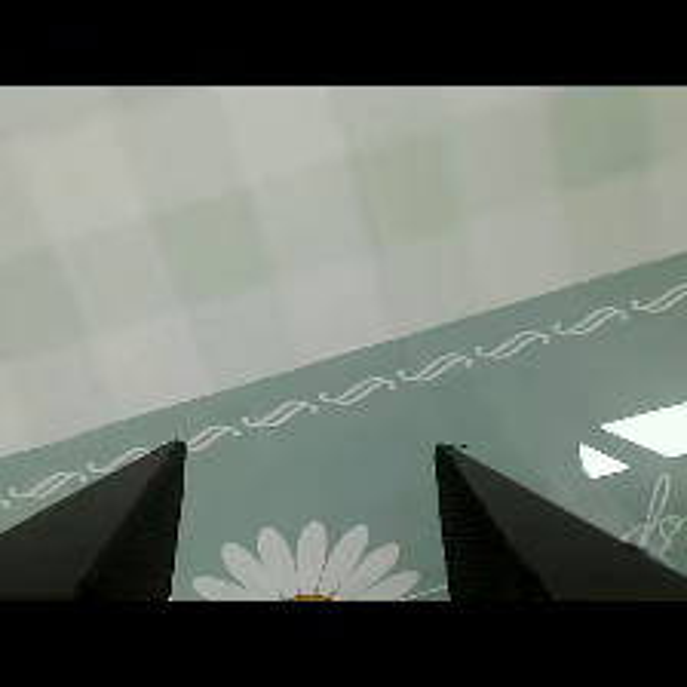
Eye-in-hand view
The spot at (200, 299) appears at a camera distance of 11.8 inches.
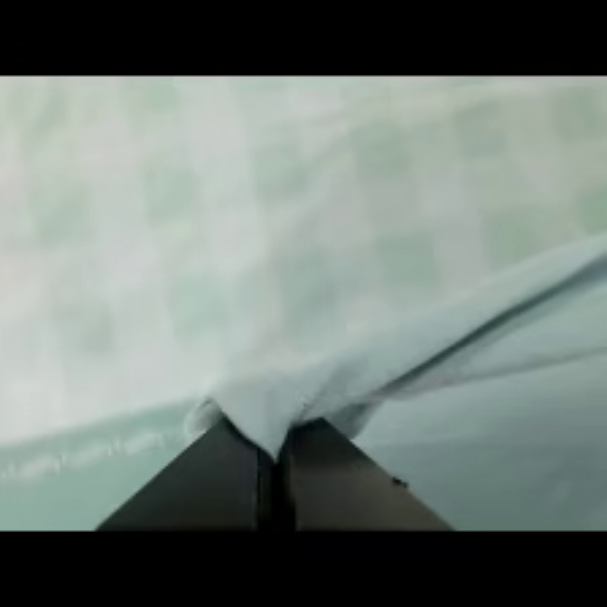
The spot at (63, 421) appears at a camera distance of 17.3 inches.
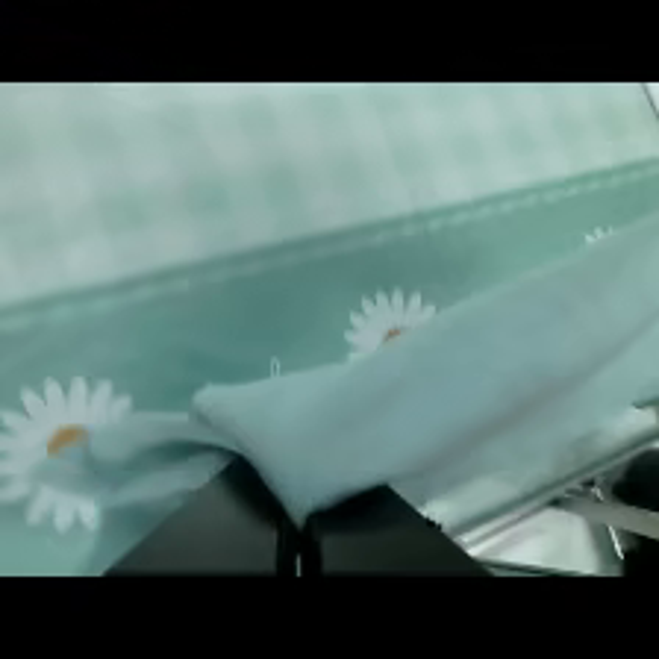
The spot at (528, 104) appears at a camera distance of 32.2 inches.
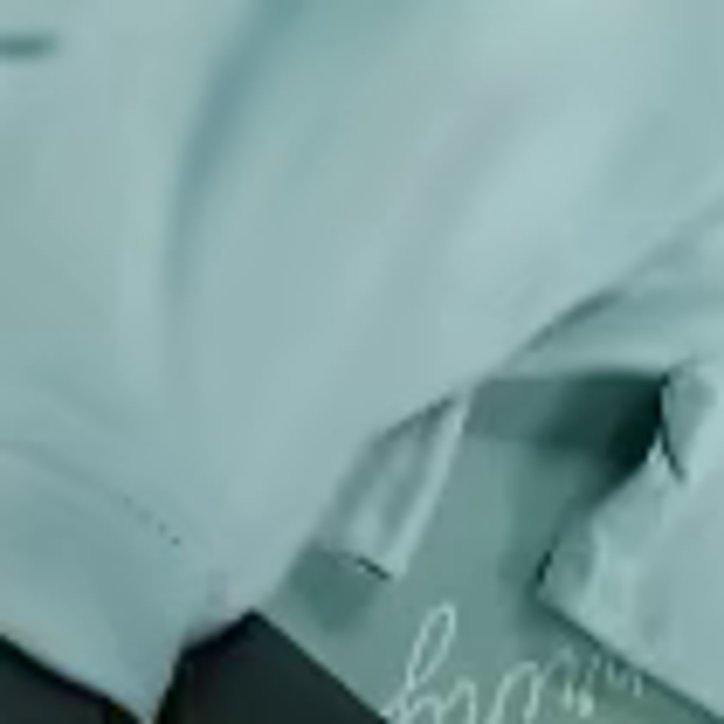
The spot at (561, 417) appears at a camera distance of 17.8 inches.
